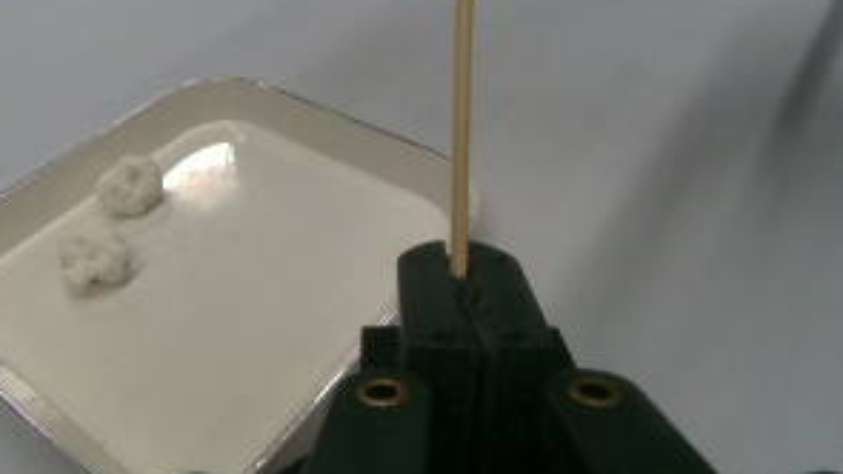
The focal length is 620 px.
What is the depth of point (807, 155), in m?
0.24
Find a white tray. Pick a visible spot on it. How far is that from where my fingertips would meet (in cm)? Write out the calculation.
Where the fingertips would meet: at (442, 298), depth ~ 11.4 cm
White tray: at (167, 372), depth ~ 18.9 cm
Ahead = object depth - fingertip depth = 18.9 - 11.4 = 7.5 cm
Right of the fingertips ~ -7.7 cm
Down from the fingertips ~ 2.8 cm
Straight-line distance = sqrt(ahead**2 + right**2 + down**2) = sqrt(7.5**2 + (-7.7)**2 + 2.8**2) = 11.1 cm
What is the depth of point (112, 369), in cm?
19.1
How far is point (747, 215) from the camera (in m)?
0.22
